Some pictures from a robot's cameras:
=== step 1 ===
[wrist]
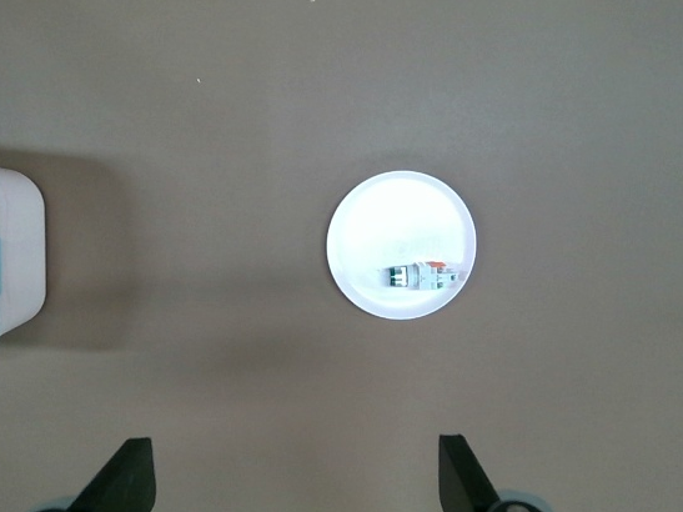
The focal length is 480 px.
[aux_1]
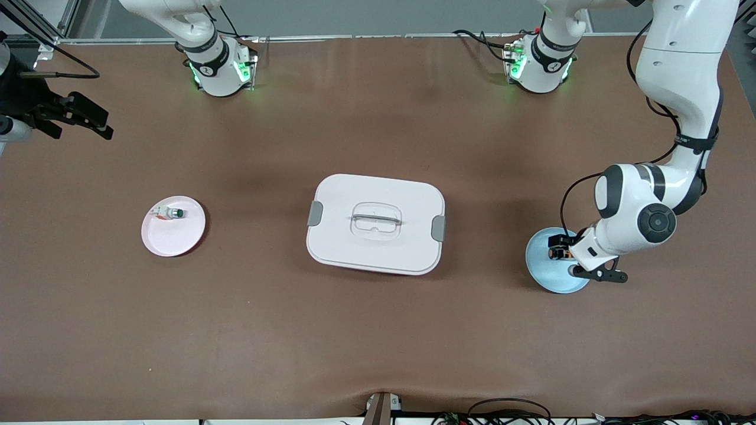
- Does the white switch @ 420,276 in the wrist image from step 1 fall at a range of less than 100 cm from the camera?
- yep
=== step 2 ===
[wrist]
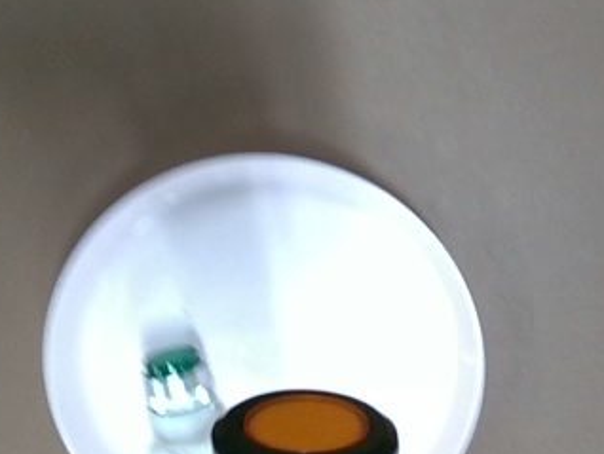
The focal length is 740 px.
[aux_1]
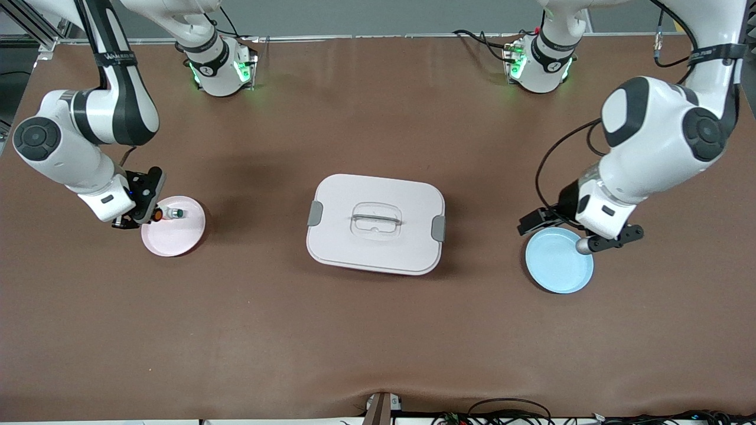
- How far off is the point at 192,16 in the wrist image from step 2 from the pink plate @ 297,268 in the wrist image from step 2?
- 11.1 cm
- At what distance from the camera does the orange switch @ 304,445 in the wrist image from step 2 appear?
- 12.1 cm
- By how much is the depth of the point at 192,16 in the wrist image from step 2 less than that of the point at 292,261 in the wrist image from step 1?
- 31.7 cm
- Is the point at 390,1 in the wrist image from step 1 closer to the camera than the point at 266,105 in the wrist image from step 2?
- nope
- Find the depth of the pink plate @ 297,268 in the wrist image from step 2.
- 31.3 cm
